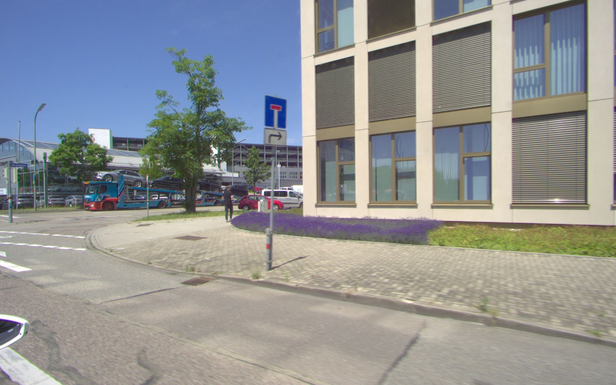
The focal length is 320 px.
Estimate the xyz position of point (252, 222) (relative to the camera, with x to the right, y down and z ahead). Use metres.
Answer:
(-2.22, 1.14, 12.70)

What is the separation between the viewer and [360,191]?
1433cm

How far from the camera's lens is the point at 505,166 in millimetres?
11419

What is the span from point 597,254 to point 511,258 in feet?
5.75

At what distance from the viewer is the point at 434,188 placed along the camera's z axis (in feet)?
42.2

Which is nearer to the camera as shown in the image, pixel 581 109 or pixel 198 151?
pixel 581 109

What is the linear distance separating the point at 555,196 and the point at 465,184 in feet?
9.29

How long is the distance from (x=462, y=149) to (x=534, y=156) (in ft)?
7.62

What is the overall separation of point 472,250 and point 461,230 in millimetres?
2388

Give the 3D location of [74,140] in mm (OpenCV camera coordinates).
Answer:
(-23588, -4984, 32057)

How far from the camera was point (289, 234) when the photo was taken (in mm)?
11380

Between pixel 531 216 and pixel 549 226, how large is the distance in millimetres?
605

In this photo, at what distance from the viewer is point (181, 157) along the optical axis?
844 inches

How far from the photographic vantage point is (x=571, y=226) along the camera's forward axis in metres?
10.5

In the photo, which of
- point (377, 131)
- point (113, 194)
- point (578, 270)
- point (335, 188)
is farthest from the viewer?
point (113, 194)

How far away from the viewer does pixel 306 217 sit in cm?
1461

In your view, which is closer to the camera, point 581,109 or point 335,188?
point 581,109

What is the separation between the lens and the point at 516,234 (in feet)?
31.9

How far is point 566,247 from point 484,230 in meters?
2.72

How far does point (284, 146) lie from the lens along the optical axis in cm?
674

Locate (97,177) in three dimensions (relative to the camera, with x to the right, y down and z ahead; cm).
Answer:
(-2037, -136, 3067)

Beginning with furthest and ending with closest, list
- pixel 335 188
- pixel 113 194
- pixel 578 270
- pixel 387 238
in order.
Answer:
pixel 113 194 → pixel 335 188 → pixel 387 238 → pixel 578 270

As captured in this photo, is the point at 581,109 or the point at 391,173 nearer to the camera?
the point at 581,109
